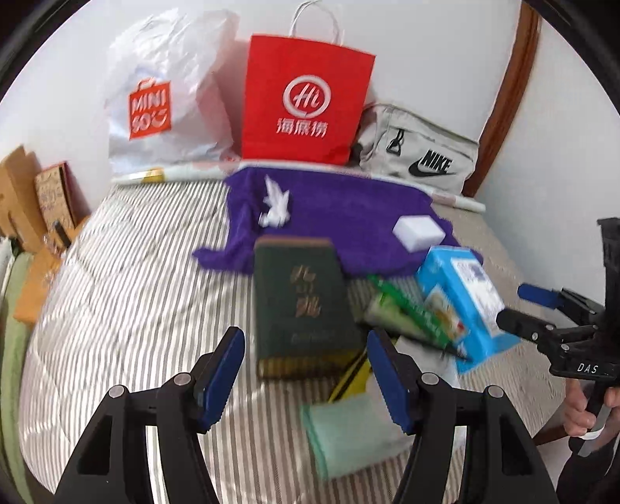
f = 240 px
deeper of the spot at pixel (282, 413) and the spot at pixel (249, 331) = the spot at pixel (249, 331)
nearer to lens (the spot at pixel (303, 89) / the spot at pixel (489, 209)) = the spot at pixel (303, 89)
farther target (the spot at pixel (398, 129), the spot at pixel (244, 165)) = the spot at pixel (398, 129)
